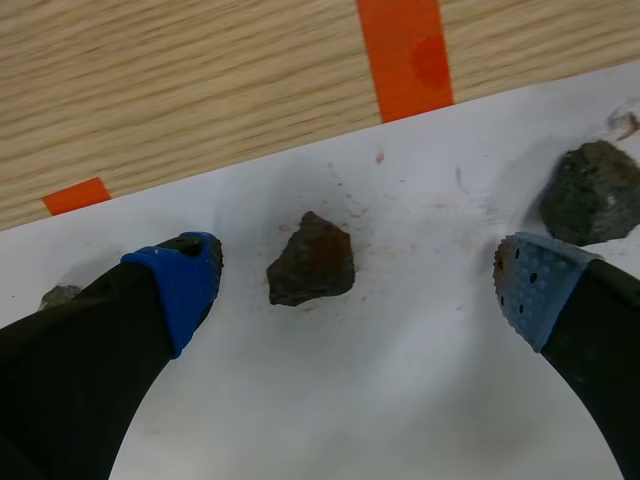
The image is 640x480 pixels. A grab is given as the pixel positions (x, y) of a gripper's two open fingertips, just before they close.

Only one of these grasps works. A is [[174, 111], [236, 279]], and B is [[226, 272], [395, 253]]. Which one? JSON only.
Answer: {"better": "B", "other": "misses"}

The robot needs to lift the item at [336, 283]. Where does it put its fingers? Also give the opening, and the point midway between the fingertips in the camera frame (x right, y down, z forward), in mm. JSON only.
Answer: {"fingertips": [[233, 249], [389, 266]], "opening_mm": 47, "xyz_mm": [-4, 3, 119]}

